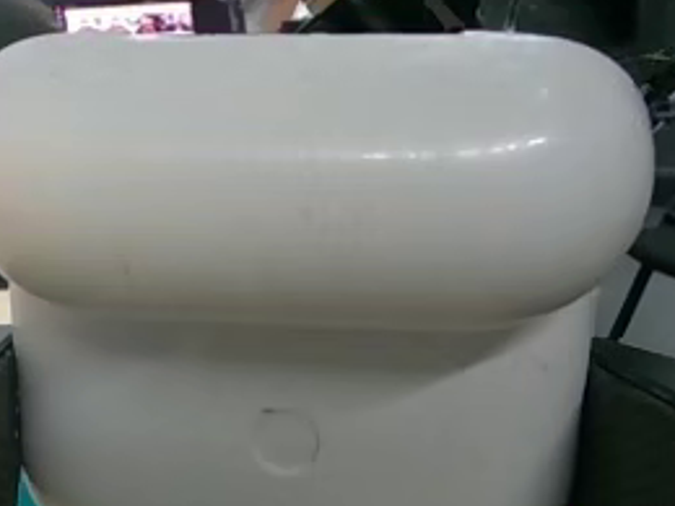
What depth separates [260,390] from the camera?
0.088 m

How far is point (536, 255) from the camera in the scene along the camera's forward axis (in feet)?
0.254

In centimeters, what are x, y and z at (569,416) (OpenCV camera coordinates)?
(2.0, 1.5, 9.2)

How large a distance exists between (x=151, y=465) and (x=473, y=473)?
2.9 cm

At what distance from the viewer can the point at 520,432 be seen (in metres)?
0.088

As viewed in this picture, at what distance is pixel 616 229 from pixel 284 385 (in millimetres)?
30

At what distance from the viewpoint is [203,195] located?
0.254 feet

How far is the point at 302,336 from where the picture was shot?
8.6 centimetres

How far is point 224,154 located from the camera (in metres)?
0.078

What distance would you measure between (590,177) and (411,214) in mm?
14

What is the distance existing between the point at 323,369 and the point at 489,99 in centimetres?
2.6

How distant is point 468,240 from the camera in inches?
3.02

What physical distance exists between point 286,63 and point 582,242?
0.027 m

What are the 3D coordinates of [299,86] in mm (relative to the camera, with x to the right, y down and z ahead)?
(-3, -13, 81)

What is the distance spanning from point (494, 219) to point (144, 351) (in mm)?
32

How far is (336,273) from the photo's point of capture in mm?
78

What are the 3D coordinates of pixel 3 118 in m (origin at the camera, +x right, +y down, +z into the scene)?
(-0.027, -0.011, 0.081)

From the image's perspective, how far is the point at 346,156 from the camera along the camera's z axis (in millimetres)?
77
